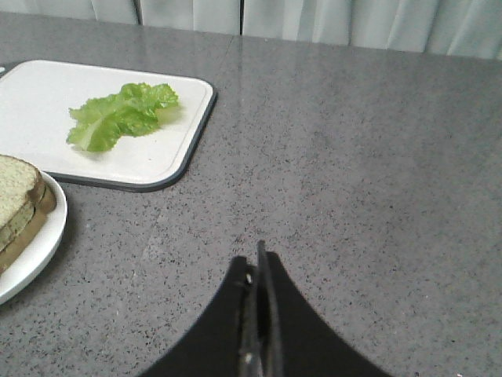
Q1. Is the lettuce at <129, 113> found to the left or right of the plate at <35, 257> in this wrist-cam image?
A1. right

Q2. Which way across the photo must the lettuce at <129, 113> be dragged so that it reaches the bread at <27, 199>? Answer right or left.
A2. left

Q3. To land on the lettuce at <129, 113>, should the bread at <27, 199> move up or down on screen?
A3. up

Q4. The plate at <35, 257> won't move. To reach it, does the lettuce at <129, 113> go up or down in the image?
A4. down

